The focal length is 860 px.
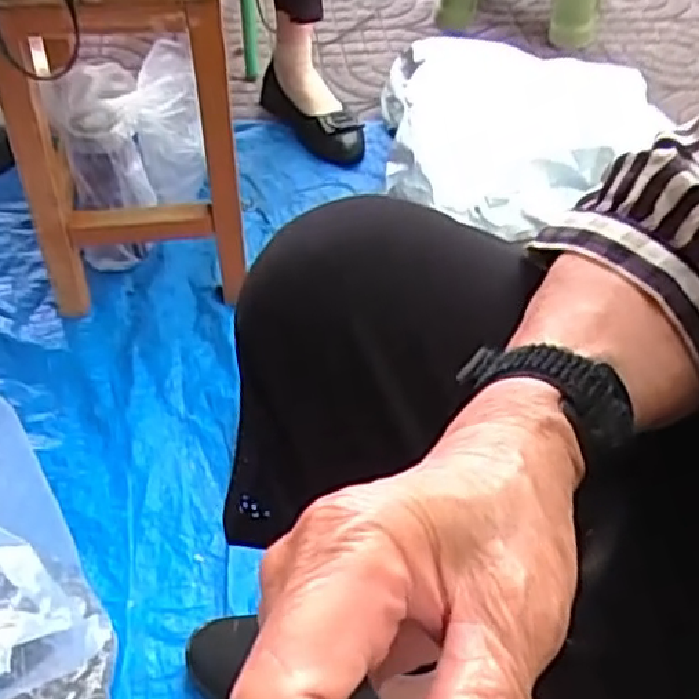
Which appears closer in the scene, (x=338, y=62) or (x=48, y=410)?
(x=48, y=410)

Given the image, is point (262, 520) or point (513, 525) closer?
point (513, 525)

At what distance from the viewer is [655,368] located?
30.2 cm

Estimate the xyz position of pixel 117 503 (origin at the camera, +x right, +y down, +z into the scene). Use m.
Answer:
(-0.222, 0.148, 0.812)

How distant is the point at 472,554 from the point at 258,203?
989 millimetres

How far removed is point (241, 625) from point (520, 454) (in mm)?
554

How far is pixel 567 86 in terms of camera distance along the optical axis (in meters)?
1.228

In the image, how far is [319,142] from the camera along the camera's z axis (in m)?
1.200

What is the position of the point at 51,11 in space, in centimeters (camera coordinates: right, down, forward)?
(-25.3, -28.6, 73.7)

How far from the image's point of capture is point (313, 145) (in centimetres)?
120.1

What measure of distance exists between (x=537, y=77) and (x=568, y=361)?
1055mm

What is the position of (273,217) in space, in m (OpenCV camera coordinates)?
(-0.100, -0.173, 1.134)

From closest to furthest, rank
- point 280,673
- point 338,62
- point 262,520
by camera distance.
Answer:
point 280,673
point 262,520
point 338,62

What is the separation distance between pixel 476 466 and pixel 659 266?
141 millimetres

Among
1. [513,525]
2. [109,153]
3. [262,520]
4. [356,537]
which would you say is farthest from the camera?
[109,153]

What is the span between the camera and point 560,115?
3.834 feet

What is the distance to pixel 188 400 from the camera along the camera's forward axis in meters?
0.918

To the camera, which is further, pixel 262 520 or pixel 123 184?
pixel 123 184

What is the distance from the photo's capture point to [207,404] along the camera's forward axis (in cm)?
90.7

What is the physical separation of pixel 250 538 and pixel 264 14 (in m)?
1.159

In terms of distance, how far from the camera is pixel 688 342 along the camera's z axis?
0.313m

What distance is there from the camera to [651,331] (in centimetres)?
30.5

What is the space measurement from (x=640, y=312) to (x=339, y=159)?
3.111 feet
